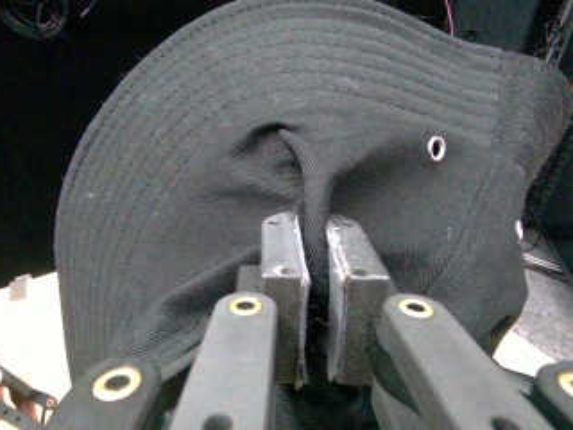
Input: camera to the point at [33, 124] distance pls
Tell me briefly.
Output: The camera is 97.9 cm from the point at [33, 124].
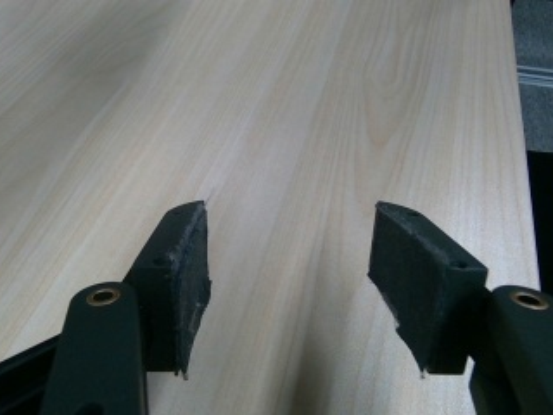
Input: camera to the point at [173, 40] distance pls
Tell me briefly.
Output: The camera is 25.9 cm from the point at [173, 40].
